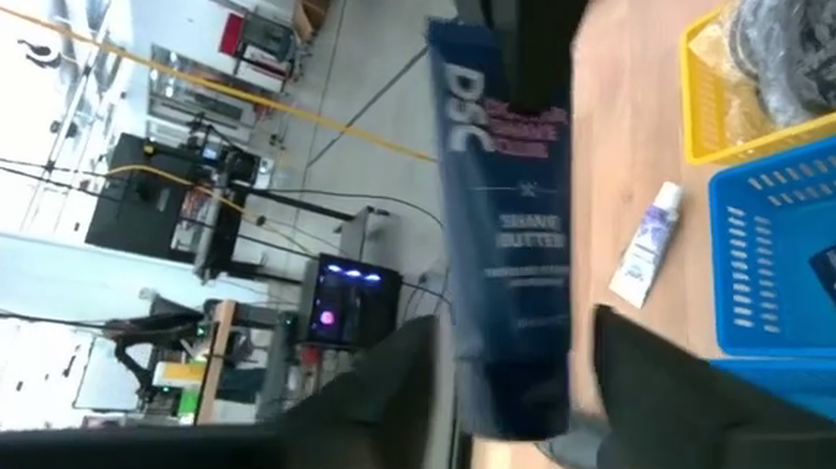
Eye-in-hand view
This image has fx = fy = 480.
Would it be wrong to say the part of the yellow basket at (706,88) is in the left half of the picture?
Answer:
yes
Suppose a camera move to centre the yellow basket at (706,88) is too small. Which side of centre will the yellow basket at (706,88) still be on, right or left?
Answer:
right
